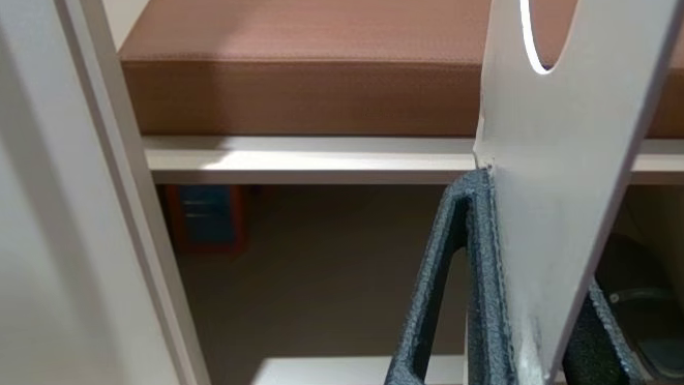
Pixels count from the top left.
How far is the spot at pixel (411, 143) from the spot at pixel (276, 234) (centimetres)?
48.6 centimetres
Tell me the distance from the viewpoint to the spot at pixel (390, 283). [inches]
41.2 inches
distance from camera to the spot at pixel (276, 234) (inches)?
45.0 inches
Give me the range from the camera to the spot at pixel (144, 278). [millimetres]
645 millimetres
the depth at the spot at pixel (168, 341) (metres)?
0.699 metres
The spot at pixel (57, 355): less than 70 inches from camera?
Yes
